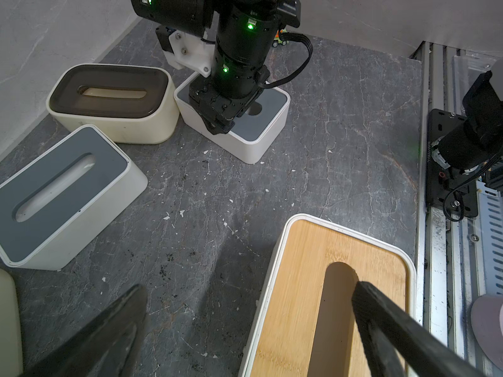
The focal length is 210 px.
Question: From the fingertips, how far forward (along the gripper axis) is the tan-lidded tissue box at (302, 294)? Tell me briefly.
Answer: That'd be 2.4 in.

Question: Would lining up on the tan-lidded tissue box at (302, 294) mean heading right? (yes/no)
Answer: Yes

